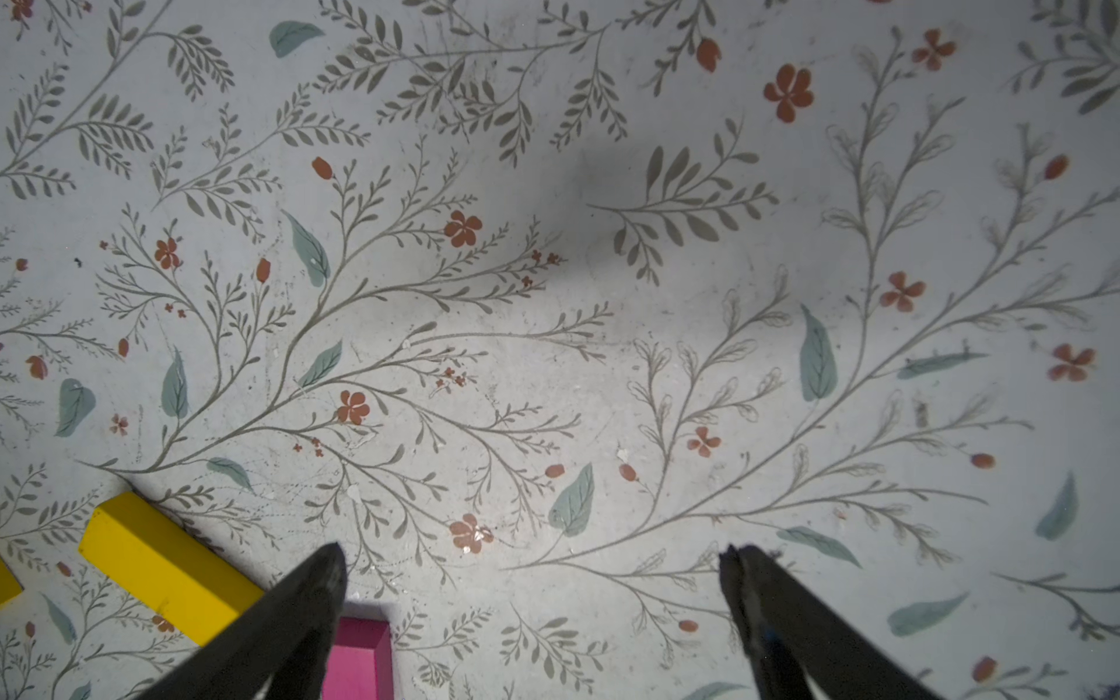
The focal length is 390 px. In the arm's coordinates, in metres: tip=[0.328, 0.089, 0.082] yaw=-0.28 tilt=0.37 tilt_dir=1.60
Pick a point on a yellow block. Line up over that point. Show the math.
Yellow block: at (177, 577)
Spot straight below the gripper: (566, 450)
Error right in the image ~ -0.179 m
Error up in the image ~ -0.062 m
Image right, in the arm's axes = (cos(yaw), sin(yaw)) = (cos(-0.28), sin(-0.28)) = (0.961, -0.276)
Image up, in the arm's axes = (-sin(yaw), cos(yaw)) = (0.276, 0.961)
Move = error right * image right + error up * image up = -0.179 * (0.961, -0.276) + (-0.062) * (0.276, 0.961) = (-0.189, -0.010) m
Target = tip + move = (0.328, 0.089) + (-0.189, -0.010) = (0.139, 0.079) m
Length of the move = sqrt((-0.189)**2 + (-0.010)**2) = 0.189 m
Lined up before the move (within 0.02 m)? 0.189 >= 0.02, so no
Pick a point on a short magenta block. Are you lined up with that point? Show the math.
Short magenta block: at (359, 664)
Spot straight below the gripper: (566, 450)
Error right in the image ~ -0.092 m
Error up in the image ~ -0.096 m
Image right, in the arm's axes = (cos(yaw), sin(yaw)) = (cos(-0.28), sin(-0.28)) = (0.961, -0.276)
Image up, in the arm's axes = (-sin(yaw), cos(yaw)) = (0.276, 0.961)
Move = error right * image right + error up * image up = -0.092 * (0.961, -0.276) + (-0.096) * (0.276, 0.961) = (-0.115, -0.067) m
Target = tip + move = (0.328, 0.089) + (-0.115, -0.067) = (0.213, 0.022) m
Length of the move = sqrt((-0.115)**2 + (-0.067)**2) = 0.133 m
Lined up (within 0.02 m)? 0.133 >= 0.02, so no
